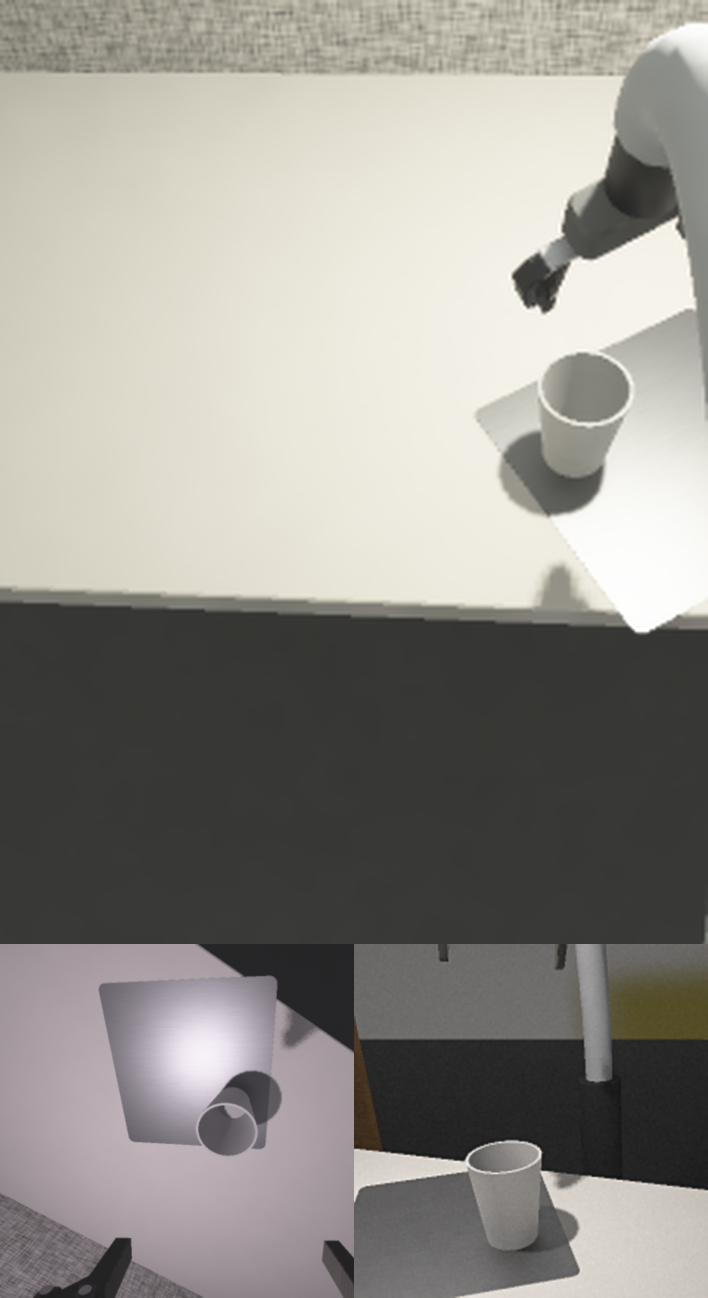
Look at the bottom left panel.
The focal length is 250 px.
Prompt: Which way is the cup from the gripper, left or right?
Response: right

Prompt: Tool tip moves 20 inches along its heading. Still short of the cup afterwards? Return a boolean.
Response: False

Prompt: The cup: how far above or below the gripper axis, as the wrist camera sees it, in inches?
Response: up by 0.5

